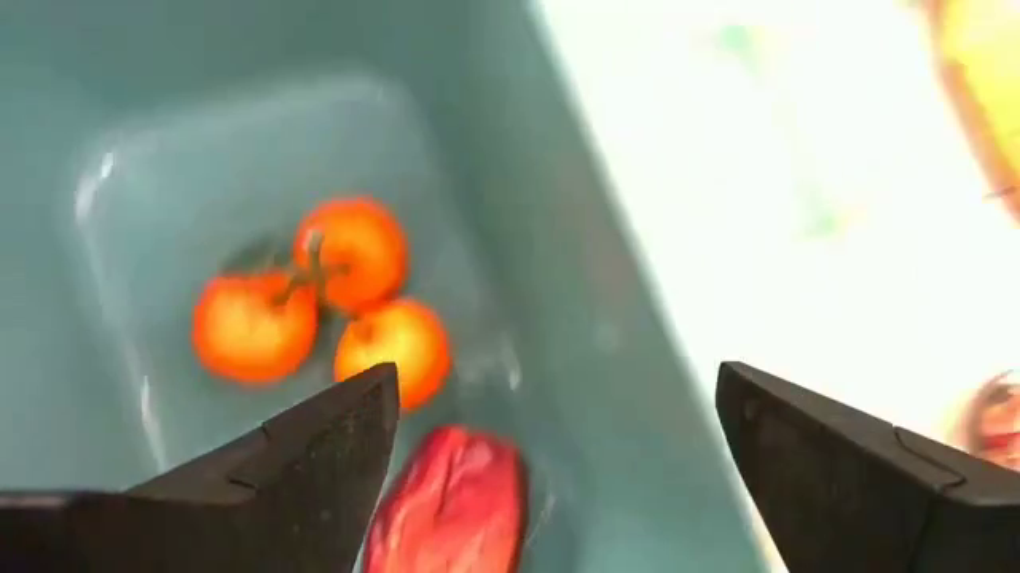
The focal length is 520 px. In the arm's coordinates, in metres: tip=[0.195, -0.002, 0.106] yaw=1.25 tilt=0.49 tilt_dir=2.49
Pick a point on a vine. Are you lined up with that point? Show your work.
Vine: at (319, 303)
Spot straight below the gripper: (493, 363)
Error right in the image ≈ -0.074 m
Error up in the image ≈ 0.026 m
Image right, in the arm's axes = (cos(yaw), sin(yaw)) = (cos(1.25), sin(1.25)) = (0.315, 0.949)
Image up, in the arm's axes = (-sin(yaw), cos(yaw)) = (-0.949, 0.315)
Move = error right · image right + error up · image up = -0.074 · (0.315, 0.949) + 0.026 · (-0.949, 0.315) = (-0.048, -0.062) m
Target = tip + move = (0.195, -0.002) + (-0.048, -0.062) = (0.147, -0.064) m
Distance to move = √((-0.048)² + (-0.062)²) = 0.078 m
Lined up (within 0.02 m)? 0.078 ≥ 0.02, so no
